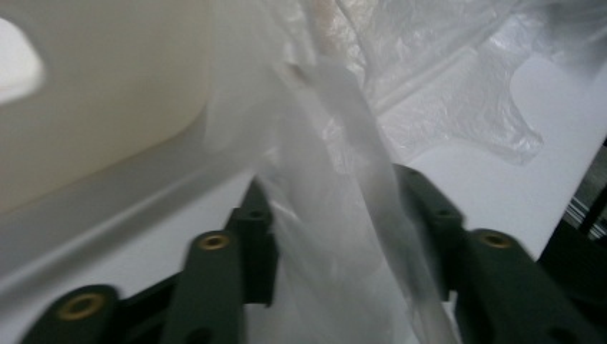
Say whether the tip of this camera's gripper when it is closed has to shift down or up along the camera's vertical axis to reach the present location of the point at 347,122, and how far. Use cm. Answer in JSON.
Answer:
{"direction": "up", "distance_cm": 3.3}

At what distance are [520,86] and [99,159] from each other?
259 mm

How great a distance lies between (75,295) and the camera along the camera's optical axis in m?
0.060

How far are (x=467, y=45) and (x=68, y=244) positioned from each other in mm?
265

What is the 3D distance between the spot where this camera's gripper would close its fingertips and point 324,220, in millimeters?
11

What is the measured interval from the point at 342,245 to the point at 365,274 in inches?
0.51

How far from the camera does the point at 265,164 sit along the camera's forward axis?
0.129 meters

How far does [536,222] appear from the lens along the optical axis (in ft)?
0.522

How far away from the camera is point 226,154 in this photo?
127 millimetres

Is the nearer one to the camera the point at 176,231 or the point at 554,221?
the point at 176,231

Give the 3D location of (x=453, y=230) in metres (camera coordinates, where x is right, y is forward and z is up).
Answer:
(0.036, 0.075, -0.014)

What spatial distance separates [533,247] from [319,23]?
0.175 metres

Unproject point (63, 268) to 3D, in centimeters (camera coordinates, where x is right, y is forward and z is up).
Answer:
(-8.1, 10.3, -3.2)

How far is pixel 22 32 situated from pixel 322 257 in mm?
160

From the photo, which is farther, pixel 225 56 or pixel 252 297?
pixel 225 56

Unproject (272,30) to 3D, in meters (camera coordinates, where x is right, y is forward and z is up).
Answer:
(-0.019, 0.187, 0.085)

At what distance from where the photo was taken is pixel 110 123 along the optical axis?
0.134 m

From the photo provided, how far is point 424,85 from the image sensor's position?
0.638 ft

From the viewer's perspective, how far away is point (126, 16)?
0.504 ft

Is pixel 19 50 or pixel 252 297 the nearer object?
pixel 252 297

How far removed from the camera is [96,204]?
11.6 centimetres

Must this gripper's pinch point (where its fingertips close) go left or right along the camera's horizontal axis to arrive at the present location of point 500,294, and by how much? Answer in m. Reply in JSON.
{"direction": "right", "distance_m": 0.026}

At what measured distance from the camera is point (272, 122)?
0.149m

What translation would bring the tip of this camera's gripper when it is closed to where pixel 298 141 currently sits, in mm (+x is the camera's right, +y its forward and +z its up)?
(-12, 29, 22)

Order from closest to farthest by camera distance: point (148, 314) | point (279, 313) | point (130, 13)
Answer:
point (148, 314) < point (279, 313) < point (130, 13)

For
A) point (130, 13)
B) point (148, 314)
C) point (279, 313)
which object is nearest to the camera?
point (148, 314)

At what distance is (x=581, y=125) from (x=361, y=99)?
0.163 metres
